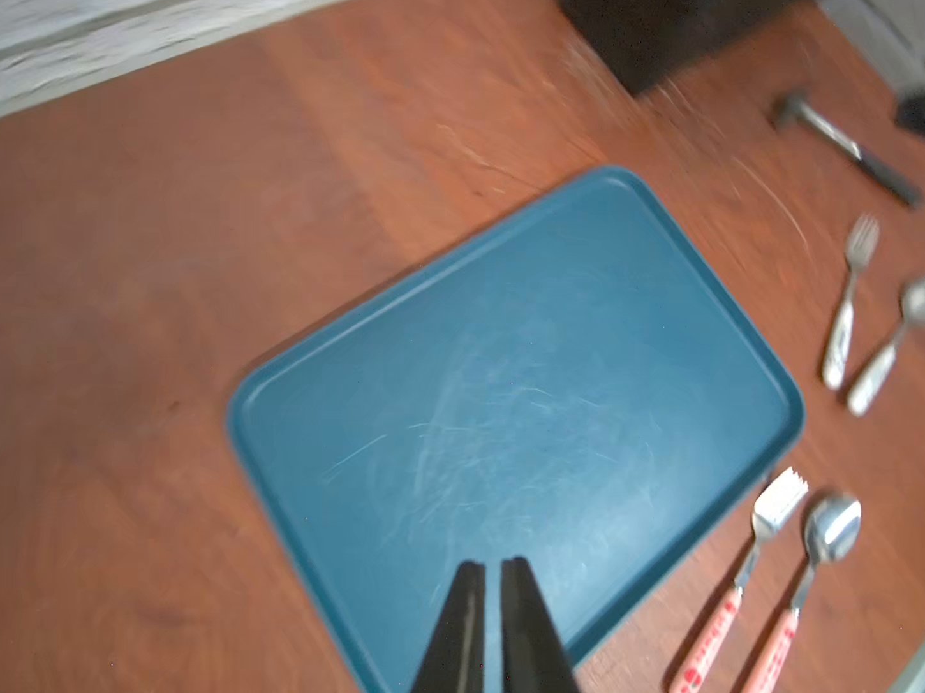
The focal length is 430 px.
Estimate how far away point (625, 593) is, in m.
0.308
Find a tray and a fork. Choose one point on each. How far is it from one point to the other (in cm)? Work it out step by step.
Tray: at (554, 401), depth: about 33.8 cm
Fork: at (865, 234), depth: about 45.7 cm
Difference in the image plane: about 37.8 cm
Depth difference = 45.7 - 33.8 = 11.9 cm
Distance = sqrt(difference in the image plane^2 + depth difference^2) = sqrt(37.8^2 + 11.9^2) = 39.6 cm
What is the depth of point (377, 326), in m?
0.328
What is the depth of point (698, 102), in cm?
46.8
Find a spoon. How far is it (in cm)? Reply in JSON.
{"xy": [924, 295], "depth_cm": 44.1}
